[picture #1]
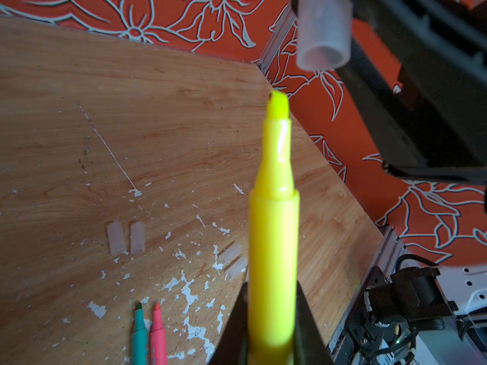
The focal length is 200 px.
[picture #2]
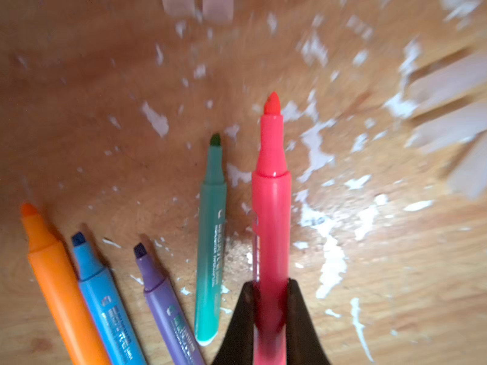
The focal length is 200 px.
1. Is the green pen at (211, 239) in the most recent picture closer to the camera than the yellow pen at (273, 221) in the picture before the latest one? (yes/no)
No
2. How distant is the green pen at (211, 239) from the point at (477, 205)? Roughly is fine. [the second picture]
16 cm
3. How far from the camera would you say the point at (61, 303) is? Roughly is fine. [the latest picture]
14 cm
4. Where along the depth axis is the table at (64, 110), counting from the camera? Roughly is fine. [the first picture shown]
35 cm
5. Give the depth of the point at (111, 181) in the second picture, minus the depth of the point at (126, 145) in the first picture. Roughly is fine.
-22 cm
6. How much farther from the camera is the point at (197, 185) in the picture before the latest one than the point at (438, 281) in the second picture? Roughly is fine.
26 cm
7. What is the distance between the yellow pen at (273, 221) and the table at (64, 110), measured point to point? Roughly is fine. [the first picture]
42 cm
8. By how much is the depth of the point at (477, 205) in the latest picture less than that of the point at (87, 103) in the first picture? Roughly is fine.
26 cm
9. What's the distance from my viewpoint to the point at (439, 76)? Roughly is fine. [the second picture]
10 cm
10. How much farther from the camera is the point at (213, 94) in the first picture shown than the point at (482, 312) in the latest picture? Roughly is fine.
42 cm
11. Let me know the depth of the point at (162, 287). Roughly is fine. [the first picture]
28 cm
